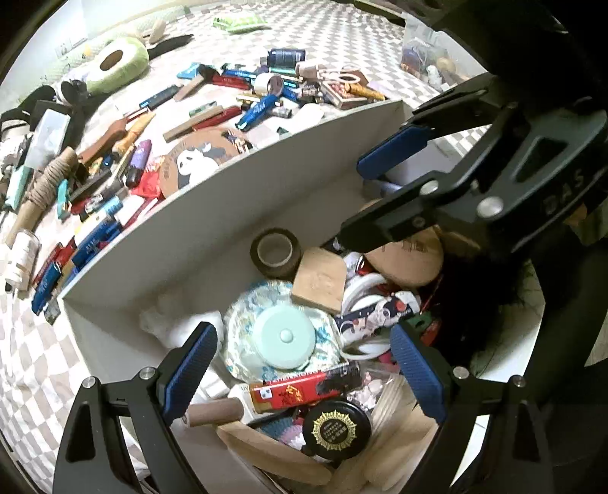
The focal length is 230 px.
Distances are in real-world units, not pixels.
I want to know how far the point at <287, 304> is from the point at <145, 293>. ~11.4cm
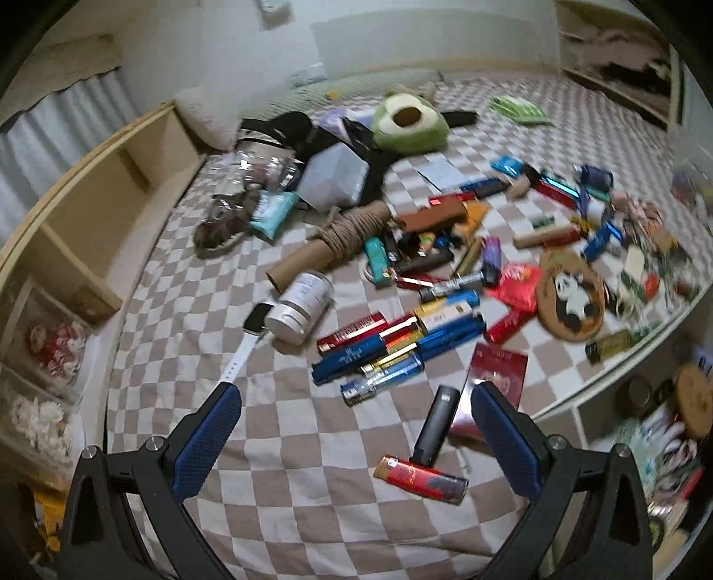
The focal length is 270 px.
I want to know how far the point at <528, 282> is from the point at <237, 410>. ~31.8cm
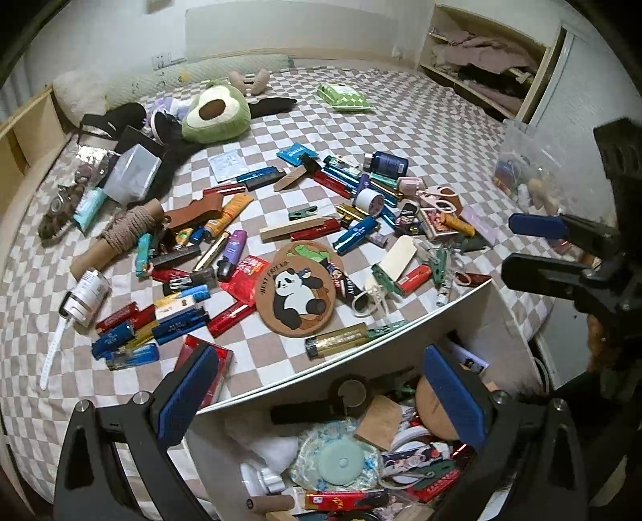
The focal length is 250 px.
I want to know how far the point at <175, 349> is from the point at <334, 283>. ~21.8cm
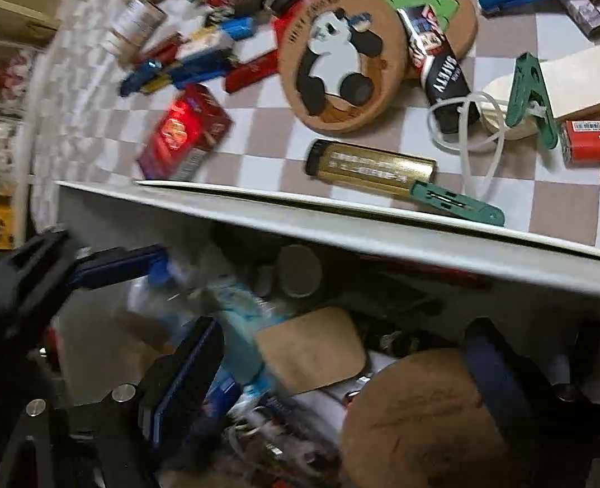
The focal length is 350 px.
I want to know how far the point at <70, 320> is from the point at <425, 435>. ~23.6cm
